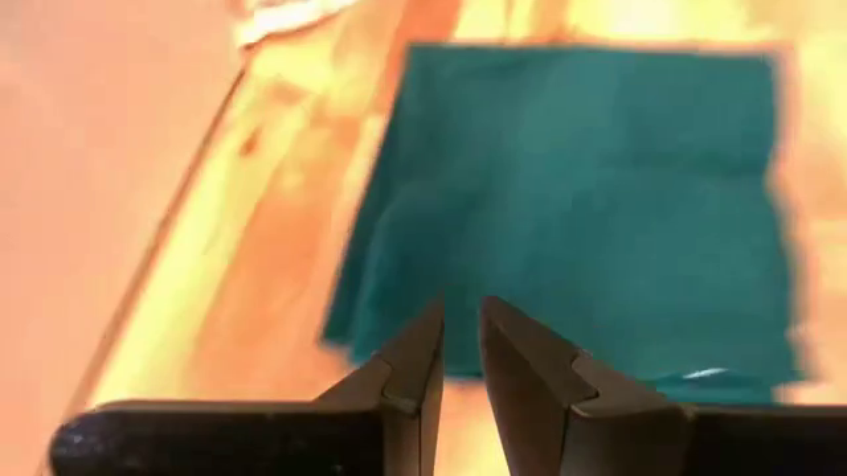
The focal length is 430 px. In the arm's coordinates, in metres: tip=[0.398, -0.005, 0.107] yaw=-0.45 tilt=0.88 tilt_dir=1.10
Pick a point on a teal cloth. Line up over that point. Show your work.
Teal cloth: pixel (569, 198)
Where the gripper would land: (442, 399)
Offset right in the image ~ 0.079 m
Offset up in the image ~ 0.116 m
Image right, in the arm's axes = (cos(yaw), sin(yaw)) = (cos(-0.45), sin(-0.45)) = (0.900, -0.435)
Image up, in the arm's axes = (-sin(yaw), cos(yaw)) = (0.435, 0.900)
Move = offset right * image right + offset up * image up = 0.079 * (0.900, -0.435) + 0.116 * (0.435, 0.900) = (0.122, 0.070) m
Goal = tip + move = (0.398, -0.005) + (0.122, 0.070) = (0.520, 0.065) m
Length of the move = sqrt(0.122**2 + 0.070**2) = 0.141 m
Lined up already (within 0.02 m)? 0.141 >= 0.02, so no
